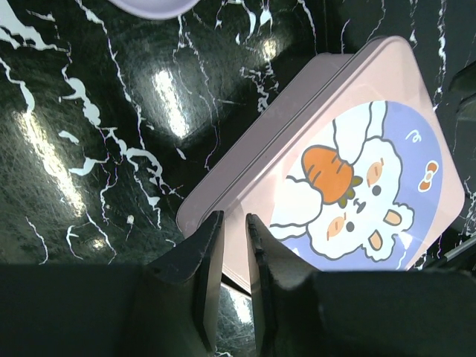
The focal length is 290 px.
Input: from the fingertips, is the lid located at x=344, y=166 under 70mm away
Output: no
